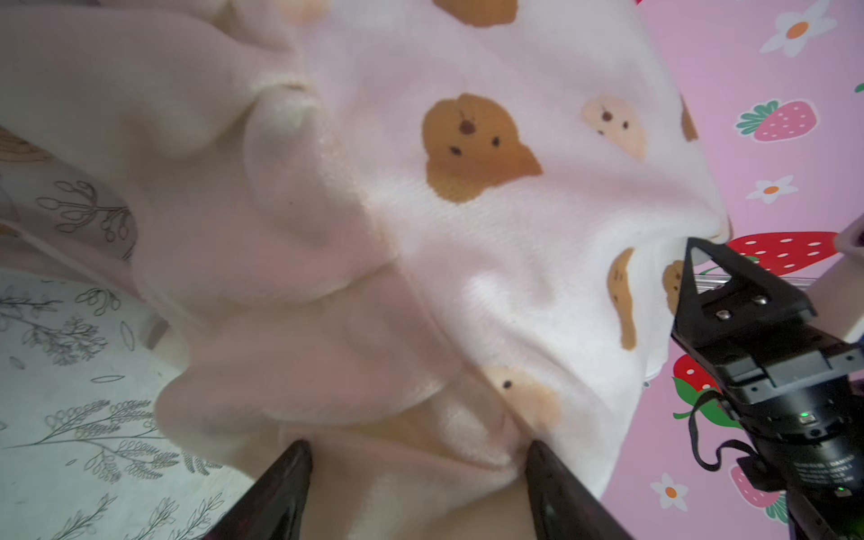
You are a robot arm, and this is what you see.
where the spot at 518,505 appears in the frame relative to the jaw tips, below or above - below
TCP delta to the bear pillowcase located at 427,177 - right: 0.1 cm, then up: 7.4 cm, then forward: 2.2 cm
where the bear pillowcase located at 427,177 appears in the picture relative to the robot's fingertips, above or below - above
